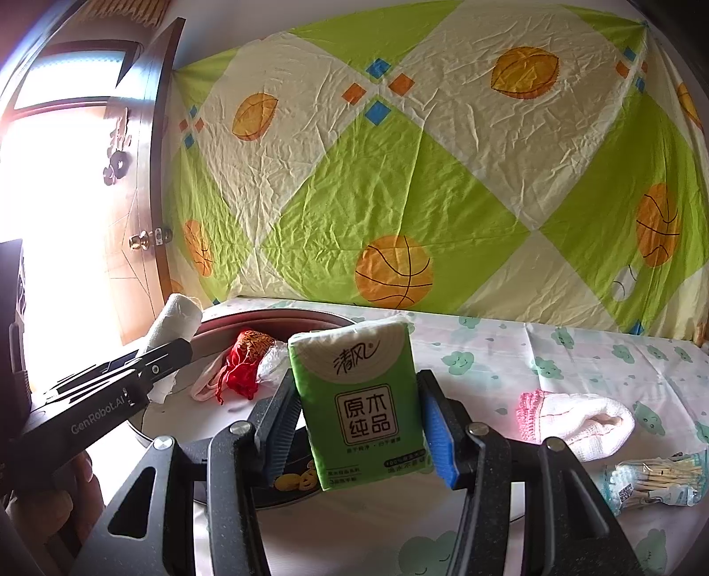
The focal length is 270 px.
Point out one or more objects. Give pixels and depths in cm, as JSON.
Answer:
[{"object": "red pouch", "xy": [242, 363], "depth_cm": 27.6}, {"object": "worktop", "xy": [576, 355], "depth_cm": 30.6}, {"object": "green tissue pack", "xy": [359, 399], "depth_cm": 9.6}]

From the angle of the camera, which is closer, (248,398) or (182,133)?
(248,398)

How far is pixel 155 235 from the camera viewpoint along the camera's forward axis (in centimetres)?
66.3

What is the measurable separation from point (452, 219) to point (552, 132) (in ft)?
0.804

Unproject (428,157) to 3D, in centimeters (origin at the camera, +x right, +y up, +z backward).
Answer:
(11.5, 24.0, -38.4)

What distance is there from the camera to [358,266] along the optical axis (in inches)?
19.81

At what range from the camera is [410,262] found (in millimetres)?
463

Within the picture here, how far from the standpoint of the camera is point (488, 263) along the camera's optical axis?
41.9cm

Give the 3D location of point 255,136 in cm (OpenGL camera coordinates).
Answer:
(-22.5, 37.3, -48.7)

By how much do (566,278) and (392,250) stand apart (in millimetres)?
324

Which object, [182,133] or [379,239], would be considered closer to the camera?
[379,239]

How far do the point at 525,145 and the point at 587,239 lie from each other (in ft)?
0.627

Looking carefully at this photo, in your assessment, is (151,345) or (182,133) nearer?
(151,345)

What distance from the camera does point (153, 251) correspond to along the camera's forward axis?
676 millimetres

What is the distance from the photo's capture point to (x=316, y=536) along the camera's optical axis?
0.423 ft

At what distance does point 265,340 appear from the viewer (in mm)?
326

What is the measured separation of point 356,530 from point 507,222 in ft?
1.449

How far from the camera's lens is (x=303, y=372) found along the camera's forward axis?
0.321ft
